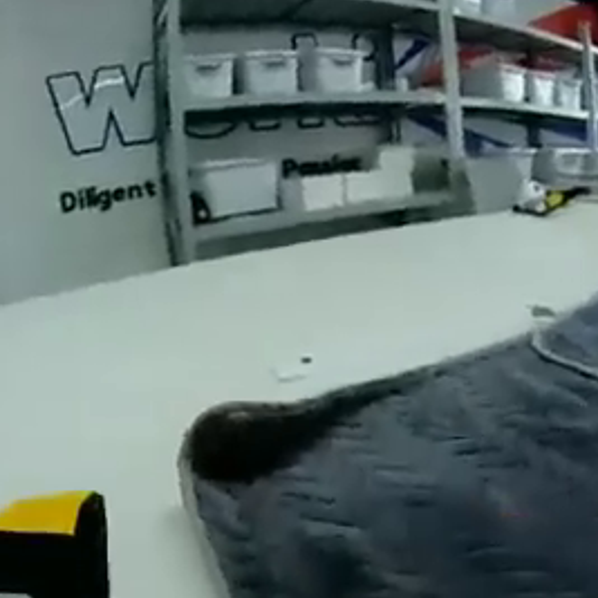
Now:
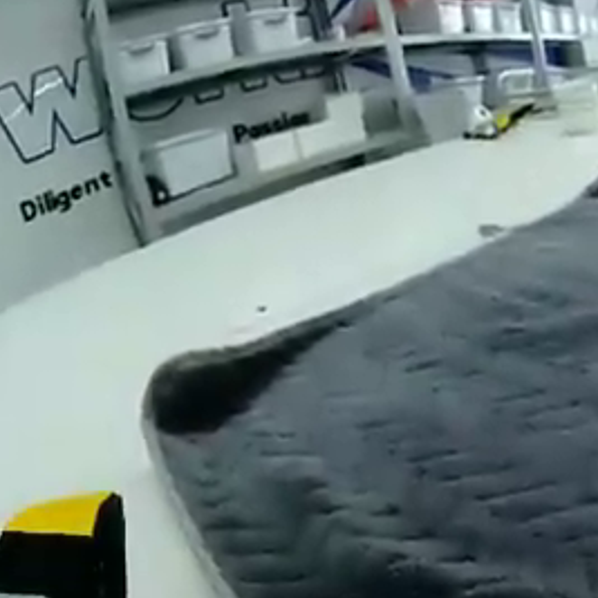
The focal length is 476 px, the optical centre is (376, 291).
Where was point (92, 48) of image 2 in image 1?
[159, 55]
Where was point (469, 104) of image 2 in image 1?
[519, 175]
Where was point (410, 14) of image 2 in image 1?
[473, 76]
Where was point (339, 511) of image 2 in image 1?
[379, 591]
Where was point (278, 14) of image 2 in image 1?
[346, 55]
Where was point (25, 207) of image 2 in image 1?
[66, 198]
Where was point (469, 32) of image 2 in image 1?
[528, 102]
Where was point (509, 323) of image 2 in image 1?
[558, 420]
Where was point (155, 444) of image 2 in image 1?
[189, 487]
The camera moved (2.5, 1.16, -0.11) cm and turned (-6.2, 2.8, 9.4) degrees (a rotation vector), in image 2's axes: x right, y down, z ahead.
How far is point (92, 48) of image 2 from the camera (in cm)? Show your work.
Same point in image 1: (159, 55)
Lens distortion: too large to triangulate
Depth by eye ~ 192.0 cm
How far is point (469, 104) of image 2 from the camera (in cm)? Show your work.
Same point in image 1: (519, 175)
Lens distortion: too large to triangulate
Depth by eye ~ 266.8 cm
